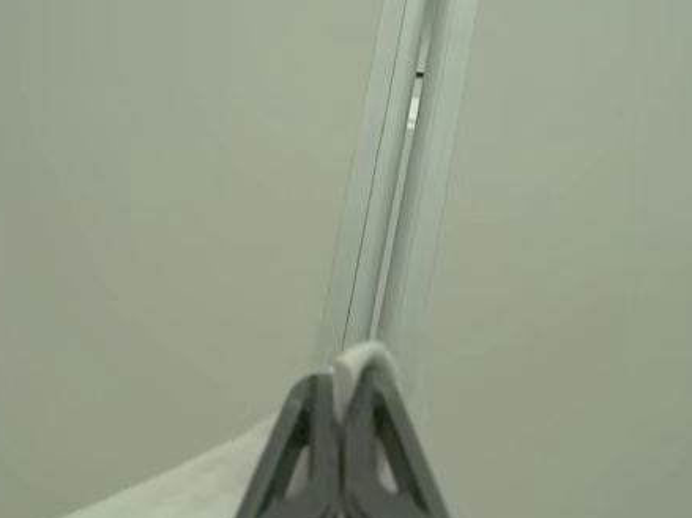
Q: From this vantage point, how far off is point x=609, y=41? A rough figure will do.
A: Point x=609, y=41 sits about 20 inches away.
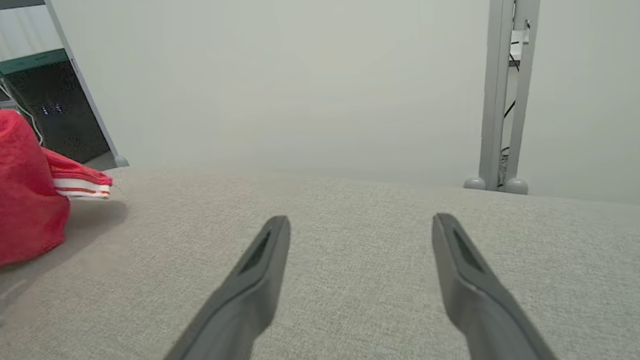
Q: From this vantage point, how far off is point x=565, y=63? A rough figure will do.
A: Point x=565, y=63 sits about 20 inches away.
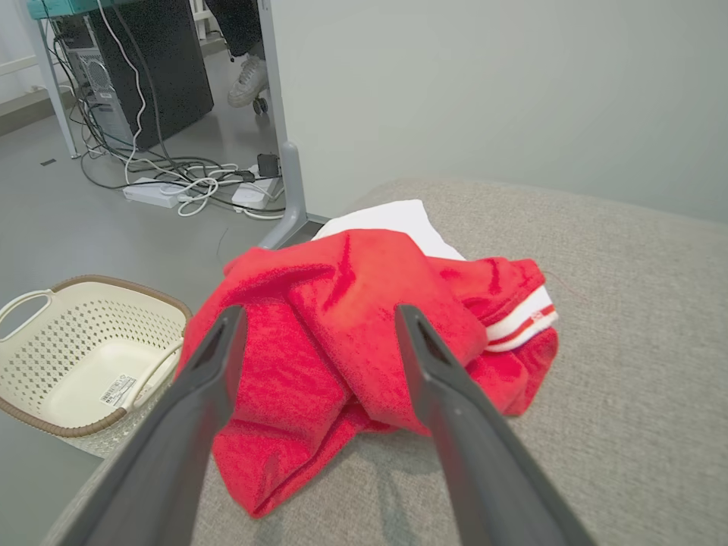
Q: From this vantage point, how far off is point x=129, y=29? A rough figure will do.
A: Point x=129, y=29 sits about 44 inches away.
